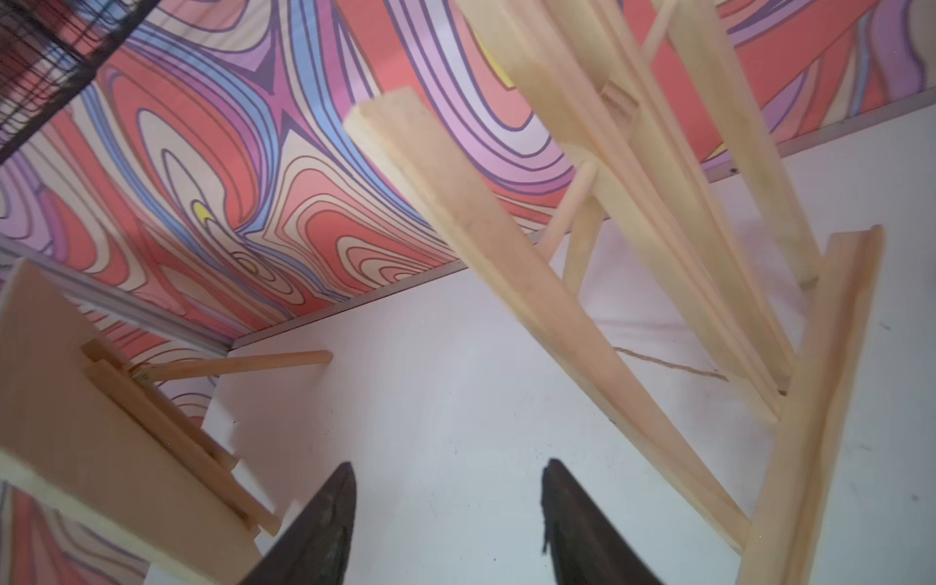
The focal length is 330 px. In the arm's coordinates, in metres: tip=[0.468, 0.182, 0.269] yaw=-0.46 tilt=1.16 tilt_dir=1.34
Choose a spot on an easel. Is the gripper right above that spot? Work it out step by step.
Easel: at (531, 303)
Where the gripper would land: (590, 530)
Gap right in the picture ~ 0.032 m (measured in the arm's xy plane; from this camera angle, the point appears left of the landing spot)
Gap up in the picture ~ 0.038 m
Picture right, in the arm's axes = (cos(yaw), sin(yaw)) = (cos(-0.46), sin(-0.46)) = (0.896, -0.444)
Picture up, in the arm's axes = (-sin(yaw), cos(yaw)) = (0.444, 0.896)
Move = gap right * picture right + gap up * picture up = 0.032 * (0.896, -0.444) + 0.038 * (0.444, 0.896) = (0.046, 0.020) m
Target = tip + move = (0.468, 0.182) + (0.046, 0.020) = (0.514, 0.202) m
Length of the move = sqrt(0.046**2 + 0.020**2) = 0.050 m
Lined up (within 0.02 m)? 0.050 >= 0.02, so no
